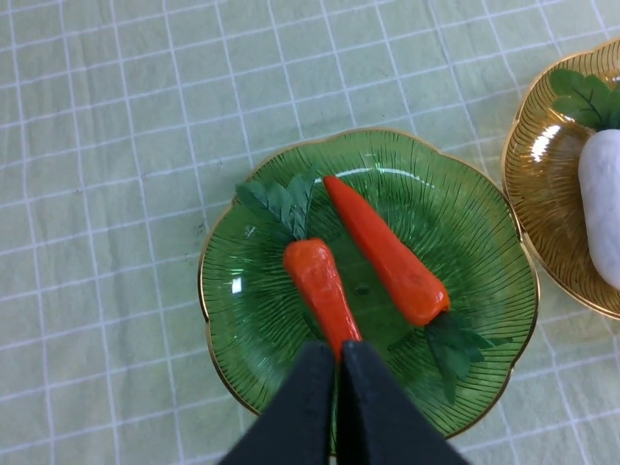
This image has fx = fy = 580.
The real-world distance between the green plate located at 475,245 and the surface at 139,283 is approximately 27.1 cm.
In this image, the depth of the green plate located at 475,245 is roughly 45.4 cm.
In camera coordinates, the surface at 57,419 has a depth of 45.2 cm.
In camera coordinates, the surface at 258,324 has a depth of 45.7 cm.
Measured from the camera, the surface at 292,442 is 7.8 cm away.
